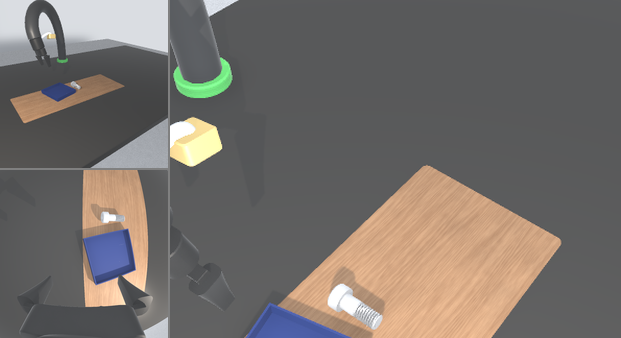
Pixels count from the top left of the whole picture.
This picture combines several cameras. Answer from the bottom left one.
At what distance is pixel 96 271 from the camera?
268 mm

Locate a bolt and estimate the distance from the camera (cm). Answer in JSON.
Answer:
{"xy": [111, 217], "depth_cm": 23.9}

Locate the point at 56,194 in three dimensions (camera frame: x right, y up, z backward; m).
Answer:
(-0.083, 0.166, -0.240)

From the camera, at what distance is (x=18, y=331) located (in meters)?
0.254

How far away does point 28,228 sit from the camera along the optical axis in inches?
9.42

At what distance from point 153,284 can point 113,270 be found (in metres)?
0.202

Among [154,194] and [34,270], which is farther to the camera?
[154,194]

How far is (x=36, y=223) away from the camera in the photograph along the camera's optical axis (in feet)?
0.792

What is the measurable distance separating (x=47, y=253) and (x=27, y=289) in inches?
5.09

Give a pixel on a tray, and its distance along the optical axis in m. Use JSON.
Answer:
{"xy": [109, 255], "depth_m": 0.269}

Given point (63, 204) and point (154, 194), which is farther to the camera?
point (154, 194)

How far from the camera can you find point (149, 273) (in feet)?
0.980

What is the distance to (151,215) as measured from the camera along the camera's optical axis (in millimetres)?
283

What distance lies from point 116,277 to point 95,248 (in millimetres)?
99

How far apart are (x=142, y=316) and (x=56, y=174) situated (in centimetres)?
62.8

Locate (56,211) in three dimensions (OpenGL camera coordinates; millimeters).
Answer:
(-76, 113, -245)

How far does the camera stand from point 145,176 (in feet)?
0.880

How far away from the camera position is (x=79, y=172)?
0.789 feet
